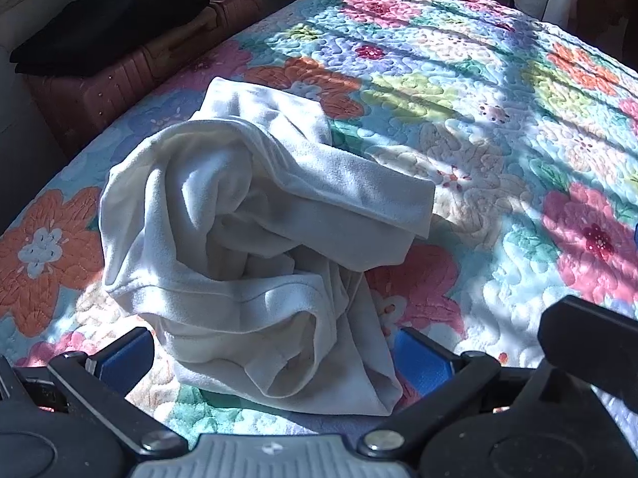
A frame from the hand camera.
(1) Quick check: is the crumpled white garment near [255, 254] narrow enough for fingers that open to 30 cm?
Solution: Yep.
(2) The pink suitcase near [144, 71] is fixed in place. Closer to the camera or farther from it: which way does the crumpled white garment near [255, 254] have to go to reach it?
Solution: Farther.
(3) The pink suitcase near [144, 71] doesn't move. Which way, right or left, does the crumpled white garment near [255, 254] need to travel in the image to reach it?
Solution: Left.
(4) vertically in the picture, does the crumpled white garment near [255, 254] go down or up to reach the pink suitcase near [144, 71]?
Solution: Up.
